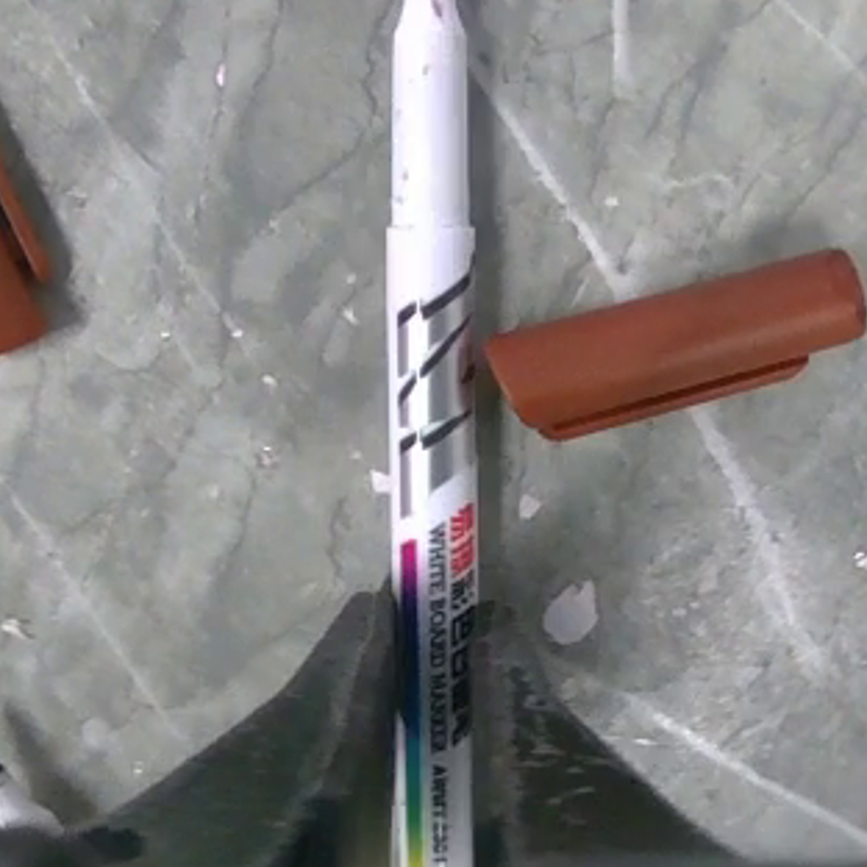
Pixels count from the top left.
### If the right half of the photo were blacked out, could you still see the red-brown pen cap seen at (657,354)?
no

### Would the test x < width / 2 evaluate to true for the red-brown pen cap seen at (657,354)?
no

